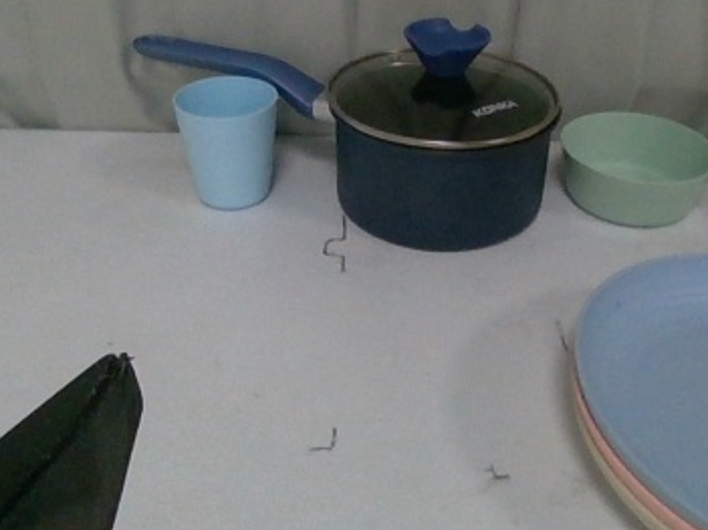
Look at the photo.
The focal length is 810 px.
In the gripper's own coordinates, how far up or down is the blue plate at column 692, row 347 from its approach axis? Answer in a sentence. The up/down move of the end effector in its own frame that lines it up with the blue plate at column 692, row 347 is 24.5 centimeters down.
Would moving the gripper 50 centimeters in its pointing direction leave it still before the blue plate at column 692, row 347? no
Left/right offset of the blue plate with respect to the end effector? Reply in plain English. 17.7 centimeters to the right to line up with the blue plate.
